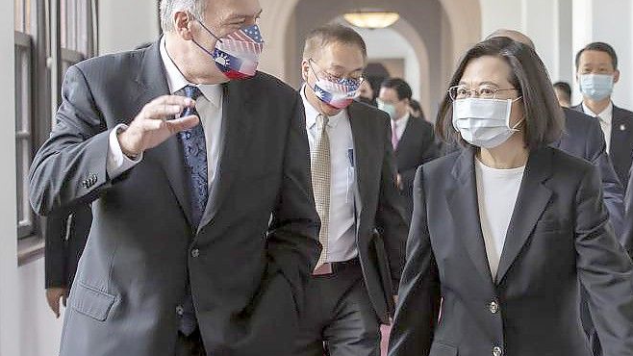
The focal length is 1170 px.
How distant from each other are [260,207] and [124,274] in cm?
36

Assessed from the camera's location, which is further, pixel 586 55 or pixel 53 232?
pixel 586 55

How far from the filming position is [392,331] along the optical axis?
10.4ft

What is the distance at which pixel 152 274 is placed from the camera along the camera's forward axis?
8.45ft

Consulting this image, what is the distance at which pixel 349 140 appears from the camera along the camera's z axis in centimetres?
453

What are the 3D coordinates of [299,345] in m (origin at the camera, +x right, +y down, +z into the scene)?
(-0.06, 0.61, 4.24)

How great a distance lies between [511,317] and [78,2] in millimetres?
5398

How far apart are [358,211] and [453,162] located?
1.15 m

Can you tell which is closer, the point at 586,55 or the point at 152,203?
the point at 152,203

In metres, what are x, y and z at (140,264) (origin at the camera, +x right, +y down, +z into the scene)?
(-0.39, 0.19, 2.57)

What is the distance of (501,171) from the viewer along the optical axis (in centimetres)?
322

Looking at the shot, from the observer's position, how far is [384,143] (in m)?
4.60

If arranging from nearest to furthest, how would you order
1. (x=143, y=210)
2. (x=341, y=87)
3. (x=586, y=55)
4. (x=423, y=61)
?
1. (x=143, y=210)
2. (x=341, y=87)
3. (x=586, y=55)
4. (x=423, y=61)

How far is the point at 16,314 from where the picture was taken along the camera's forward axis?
517 centimetres

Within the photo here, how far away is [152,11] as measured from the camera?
7.99 meters

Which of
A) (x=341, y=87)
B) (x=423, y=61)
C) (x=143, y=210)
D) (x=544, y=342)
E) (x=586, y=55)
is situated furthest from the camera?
(x=423, y=61)

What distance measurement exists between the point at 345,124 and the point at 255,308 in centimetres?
192

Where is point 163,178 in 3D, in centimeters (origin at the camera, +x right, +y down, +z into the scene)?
(-34, 0, 259)

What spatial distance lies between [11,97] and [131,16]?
10.2ft

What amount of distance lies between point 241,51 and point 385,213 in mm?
2070

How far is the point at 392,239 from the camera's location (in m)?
4.57

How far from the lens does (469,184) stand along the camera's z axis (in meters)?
3.15
